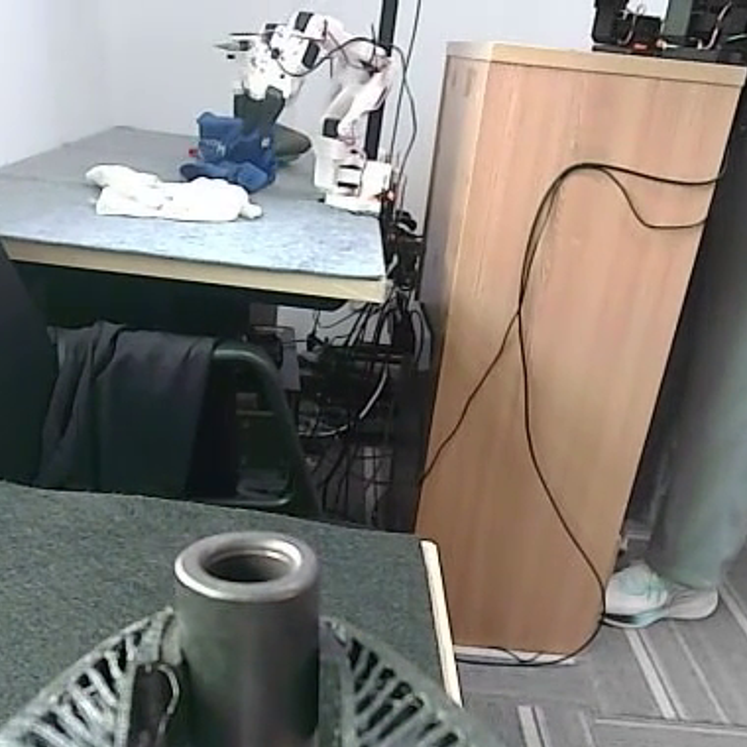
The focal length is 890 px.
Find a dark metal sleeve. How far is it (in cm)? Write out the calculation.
Location: (262, 736)
Endpoints: (185, 680), (317, 676)
Size in the image = sqrt((317 - 185)**2 + (680 - 676)**2) = 132 px
Actual size ~ 1.7 cm
Depth = focal length * actual size / size in the image = 890 * 1.7 / 132 = 11.5 cm
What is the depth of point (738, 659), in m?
1.30
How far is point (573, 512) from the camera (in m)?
1.15
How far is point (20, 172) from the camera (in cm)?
98.7
